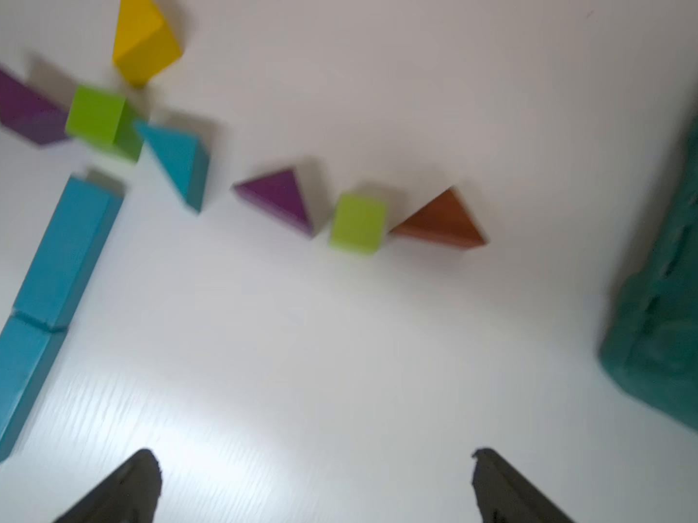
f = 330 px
**Question:** To aim at the cube at column 101, row 118, where should the TCP go, across and up or down?
**Answer:** left by 13.1 centimetres, up by 8.4 centimetres

**Question:** How much more must the gripper move forward for its fingers to be level with the cube at column 101, row 118?
**Answer:** ~16.0 centimetres

